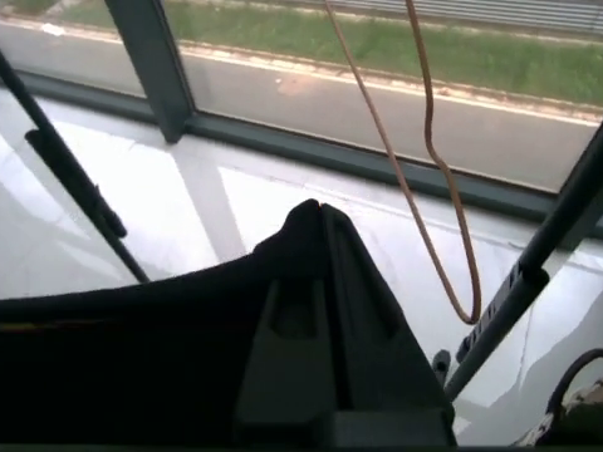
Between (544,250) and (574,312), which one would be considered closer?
(544,250)

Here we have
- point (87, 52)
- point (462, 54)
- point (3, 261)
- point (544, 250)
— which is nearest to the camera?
point (544, 250)

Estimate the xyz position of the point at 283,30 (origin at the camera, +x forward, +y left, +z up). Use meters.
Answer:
(1.278, 0.058, 0.614)

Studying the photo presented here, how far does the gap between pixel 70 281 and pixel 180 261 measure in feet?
1.213

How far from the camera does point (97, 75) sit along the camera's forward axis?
1856mm

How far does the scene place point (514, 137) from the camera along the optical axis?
1.232 metres

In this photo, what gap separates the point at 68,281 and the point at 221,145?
73.9 centimetres

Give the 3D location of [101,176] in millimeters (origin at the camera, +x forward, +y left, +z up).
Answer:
(1559, 784, 194)

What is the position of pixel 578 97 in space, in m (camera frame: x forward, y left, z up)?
(1.080, -0.715, 0.333)

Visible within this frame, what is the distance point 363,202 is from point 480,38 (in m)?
0.575

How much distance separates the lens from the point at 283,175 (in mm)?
1488

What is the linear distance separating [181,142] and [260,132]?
1.093 ft

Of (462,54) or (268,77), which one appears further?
(268,77)

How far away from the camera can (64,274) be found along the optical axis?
1.323 metres

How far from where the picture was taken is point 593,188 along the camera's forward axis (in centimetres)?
33.8

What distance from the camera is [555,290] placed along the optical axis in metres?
1.159

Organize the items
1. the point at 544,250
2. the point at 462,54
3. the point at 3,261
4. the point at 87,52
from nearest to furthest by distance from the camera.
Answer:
the point at 544,250, the point at 462,54, the point at 3,261, the point at 87,52

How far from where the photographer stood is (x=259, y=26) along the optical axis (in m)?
1.309

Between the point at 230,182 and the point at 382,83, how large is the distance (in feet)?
2.040

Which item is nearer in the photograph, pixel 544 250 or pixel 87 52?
pixel 544 250

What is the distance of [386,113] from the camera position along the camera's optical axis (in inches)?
52.97

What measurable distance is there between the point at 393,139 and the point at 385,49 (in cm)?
31.3

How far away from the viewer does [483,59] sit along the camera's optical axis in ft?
3.621
